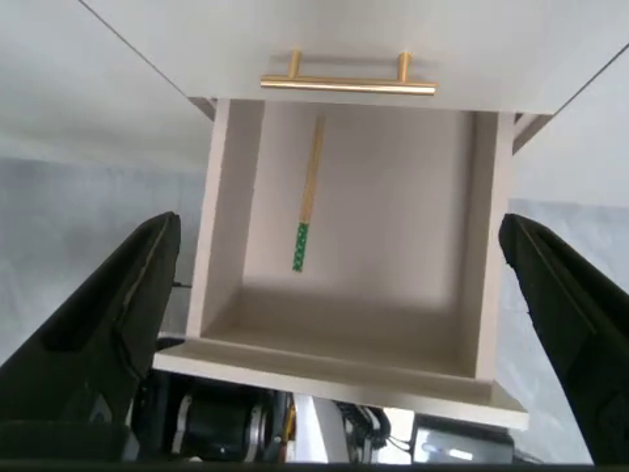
1. Which is nearer in depth, the surface at 461,298 or the surface at 126,104?
[A] the surface at 126,104 [B] the surface at 461,298
[A] the surface at 126,104
2. Please report the distance between the lens and the surface at 471,228.
[A] 1016 mm [B] 577 mm
[B] 577 mm
3. Is the surface at 11,310 more in the foreground than the surface at 380,134?
[A] No [B] Yes
[A] No
